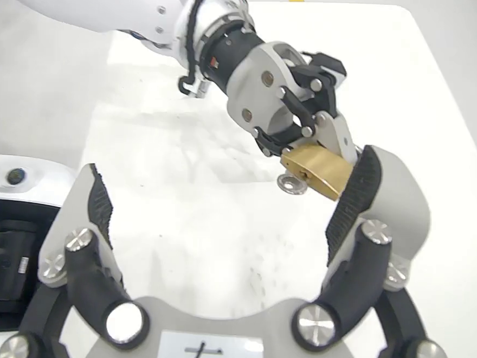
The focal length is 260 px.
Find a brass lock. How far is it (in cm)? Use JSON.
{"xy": [317, 172], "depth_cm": 16.6}
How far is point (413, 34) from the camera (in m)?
0.488
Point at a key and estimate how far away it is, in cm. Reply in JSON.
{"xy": [291, 185], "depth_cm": 19.3}
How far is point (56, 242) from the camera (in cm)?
8.2
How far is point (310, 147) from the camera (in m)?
0.186
